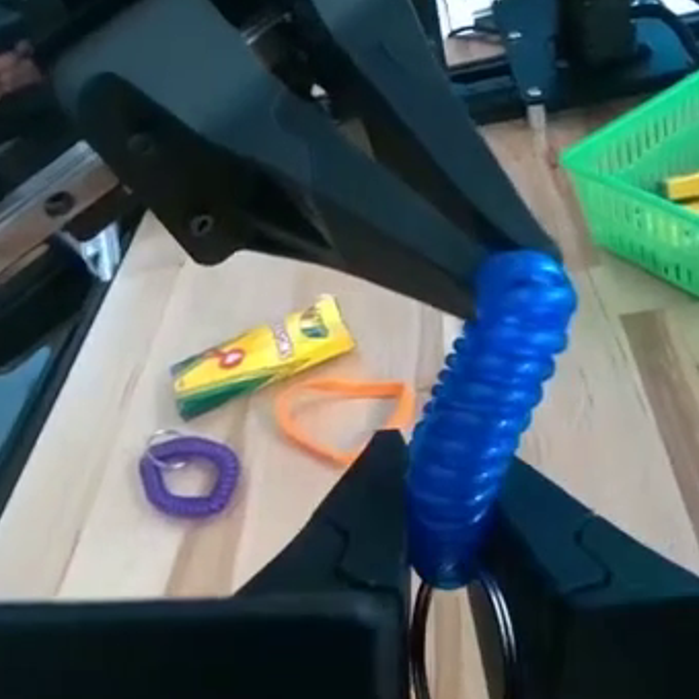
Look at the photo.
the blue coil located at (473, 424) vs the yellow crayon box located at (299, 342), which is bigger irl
yellow crayon box
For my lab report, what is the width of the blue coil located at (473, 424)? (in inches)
0.4
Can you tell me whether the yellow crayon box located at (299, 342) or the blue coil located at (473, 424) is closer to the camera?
blue coil
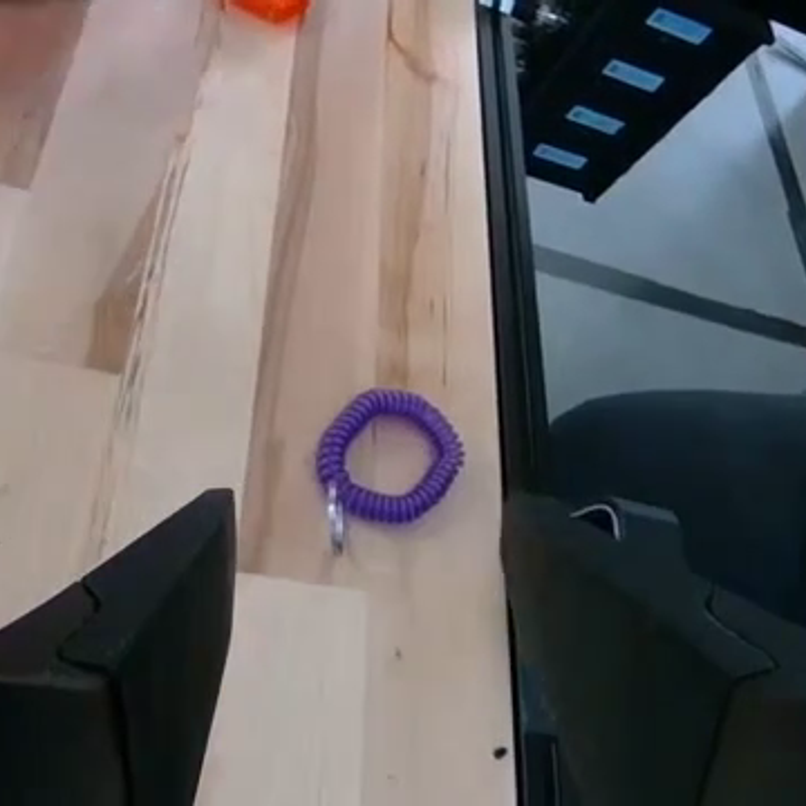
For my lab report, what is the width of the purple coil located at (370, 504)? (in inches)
1.7
